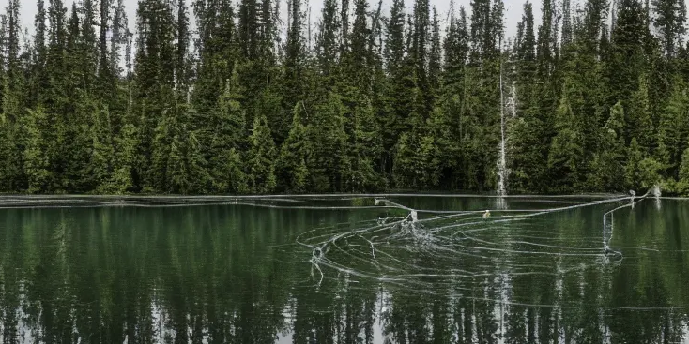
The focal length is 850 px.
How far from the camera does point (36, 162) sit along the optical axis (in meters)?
68.2

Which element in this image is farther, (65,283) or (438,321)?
(65,283)

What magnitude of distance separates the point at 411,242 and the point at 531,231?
654 cm

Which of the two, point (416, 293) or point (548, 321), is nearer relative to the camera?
point (548, 321)

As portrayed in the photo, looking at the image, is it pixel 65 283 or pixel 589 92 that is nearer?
pixel 65 283

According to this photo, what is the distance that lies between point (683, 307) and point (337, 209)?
3044cm

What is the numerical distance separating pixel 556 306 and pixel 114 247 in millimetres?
15975

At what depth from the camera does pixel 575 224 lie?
1423 inches

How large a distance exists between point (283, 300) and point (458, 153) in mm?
55500

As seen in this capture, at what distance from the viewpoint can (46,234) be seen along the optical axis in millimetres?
32302

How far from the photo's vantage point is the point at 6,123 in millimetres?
69932

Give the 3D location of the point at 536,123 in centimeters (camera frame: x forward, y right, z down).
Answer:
(6869, 1525, -387)

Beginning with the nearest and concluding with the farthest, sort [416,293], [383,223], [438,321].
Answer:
1. [438,321]
2. [416,293]
3. [383,223]

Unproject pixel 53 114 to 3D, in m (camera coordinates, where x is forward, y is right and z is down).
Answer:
(73.53, -25.65, -5.08)

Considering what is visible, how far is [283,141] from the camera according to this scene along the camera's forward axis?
72369mm

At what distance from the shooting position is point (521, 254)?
25.3 m

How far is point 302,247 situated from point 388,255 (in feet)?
12.4

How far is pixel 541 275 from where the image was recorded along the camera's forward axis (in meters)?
21.3

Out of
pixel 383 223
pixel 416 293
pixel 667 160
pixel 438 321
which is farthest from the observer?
pixel 667 160

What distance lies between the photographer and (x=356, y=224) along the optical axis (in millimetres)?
35770

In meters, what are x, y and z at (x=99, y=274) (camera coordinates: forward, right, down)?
(21.57, -6.35, 2.65)

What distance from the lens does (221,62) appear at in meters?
77.4

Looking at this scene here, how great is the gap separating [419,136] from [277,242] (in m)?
45.1
